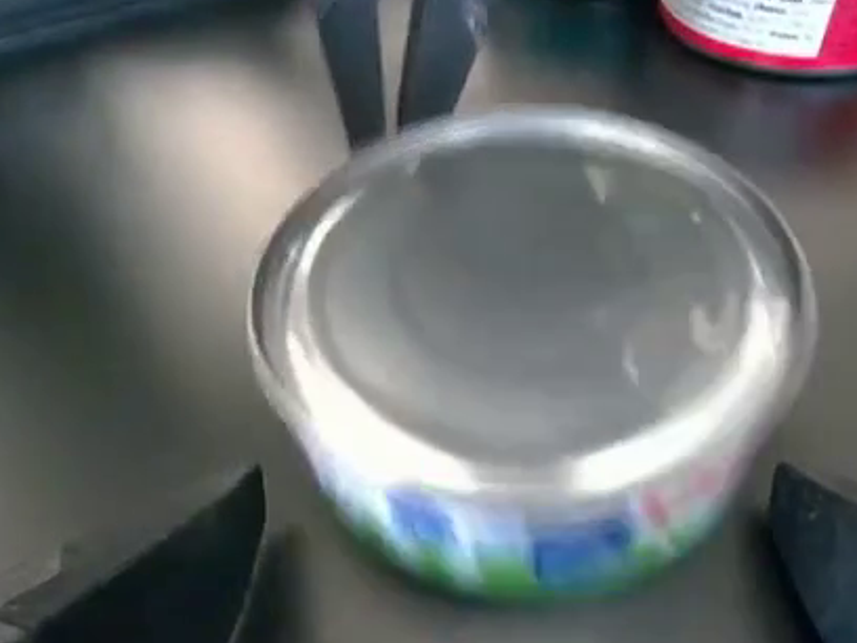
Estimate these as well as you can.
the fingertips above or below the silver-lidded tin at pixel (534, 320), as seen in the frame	below
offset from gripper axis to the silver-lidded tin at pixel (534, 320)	0.2 cm to the right; 2.6 cm up
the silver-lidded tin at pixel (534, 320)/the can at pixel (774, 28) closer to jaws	silver-lidded tin
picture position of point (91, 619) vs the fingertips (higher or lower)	lower
